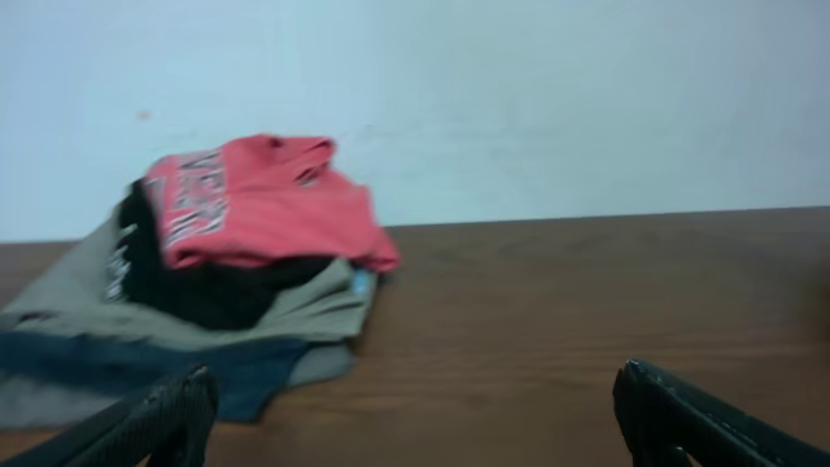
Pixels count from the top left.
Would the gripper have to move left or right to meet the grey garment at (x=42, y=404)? left
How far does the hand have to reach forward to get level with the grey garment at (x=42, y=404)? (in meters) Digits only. 0.141
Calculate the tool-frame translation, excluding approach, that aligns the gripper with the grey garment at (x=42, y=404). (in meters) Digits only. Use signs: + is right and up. [-0.266, -0.166]
